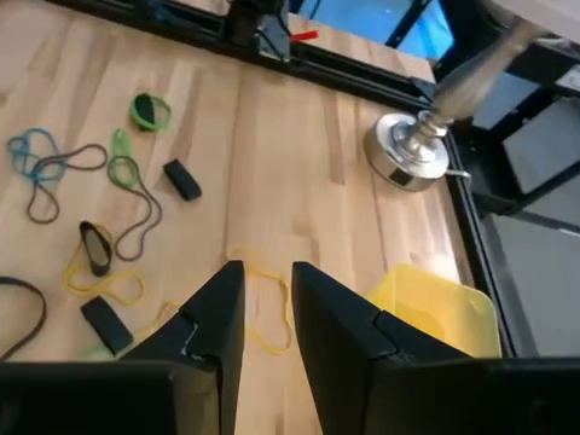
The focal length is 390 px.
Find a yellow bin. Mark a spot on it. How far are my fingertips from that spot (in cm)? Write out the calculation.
Where the fingertips would meet: pixel (277, 282), depth ≈ 10.9 cm
Yellow bin: pixel (439, 306), depth ≈ 45.7 cm
Forward = object depth − fingertip depth = 45.7 − 10.9 = 34.8 cm
Right of the fingertips ≈ 22.4 cm
Down from the fingertips ≈ 8.7 cm
Distance = √(forward² + right² + down²) = √(34.8² + 22.4² + 8.7²) = 42.3 cm
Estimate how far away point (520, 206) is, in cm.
168.8
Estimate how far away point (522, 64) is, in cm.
108.6
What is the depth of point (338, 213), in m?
0.517
